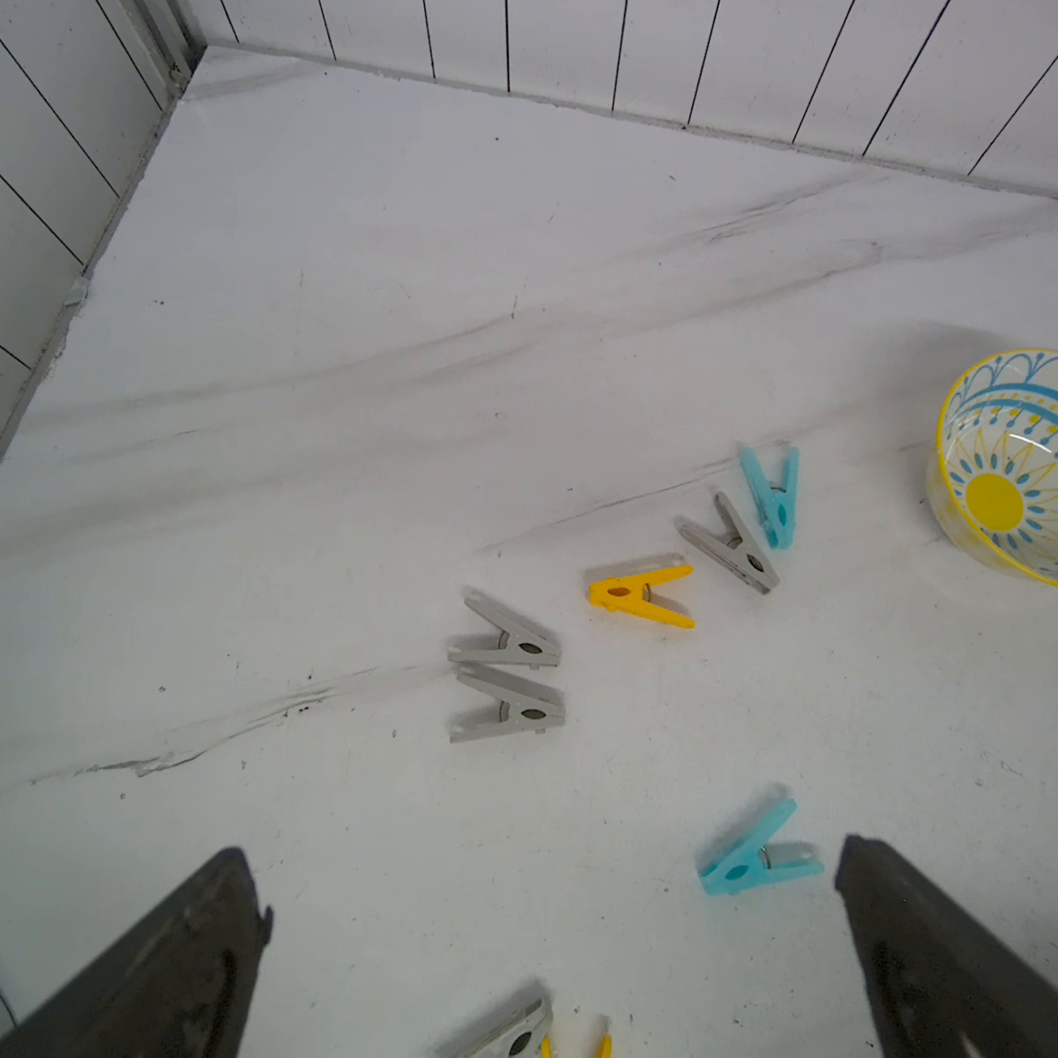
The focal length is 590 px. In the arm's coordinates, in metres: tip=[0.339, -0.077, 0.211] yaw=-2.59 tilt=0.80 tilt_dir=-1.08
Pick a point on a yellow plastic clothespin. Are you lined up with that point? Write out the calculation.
Yellow plastic clothespin: pixel (626, 592)
Spot straight below the gripper: (508, 787)
Offset right in the image ~ 0.061 m
Offset up in the image ~ 0.087 m
Image right, in the arm's axes = (cos(yaw), sin(yaw)) = (cos(-2.59), sin(-2.59)) = (-0.852, -0.524)
Image up, in the arm's axes = (-sin(yaw), cos(yaw)) = (0.524, -0.852)
Move = offset right * image right + offset up * image up = 0.061 * (-0.852, -0.524) + 0.087 * (0.524, -0.852) = (-0.006, -0.106) m
New position = tip + move = (0.339, -0.077) + (-0.006, -0.106) = (0.333, -0.183) m
Distance to move = sqrt((-0.006)**2 + (-0.106)**2) = 0.106 m
Lined up (within 0.02 m)? 0.106 >= 0.02, so no
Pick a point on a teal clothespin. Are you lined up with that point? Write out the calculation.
Teal clothespin: pixel (744, 868)
Spot straight below the gripper: (508, 787)
Offset right in the image ~ 0.108 m
Offset up in the image ~ -0.033 m
Image right, in the arm's axes = (cos(yaw), sin(yaw)) = (cos(-2.59), sin(-2.59)) = (-0.852, -0.524)
Image up, in the arm's axes = (-sin(yaw), cos(yaw)) = (0.524, -0.852)
Move = offset right * image right + offset up * image up = 0.108 * (-0.852, -0.524) + (-0.033) * (0.524, -0.852) = (-0.109, -0.028) m
New position = tip + move = (0.339, -0.077) + (-0.109, -0.028) = (0.230, -0.105) m
Distance to move = sqrt((-0.109)**2 + (-0.028)**2) = 0.113 m
Lined up (within 0.02 m)? 0.113 >= 0.02, so no
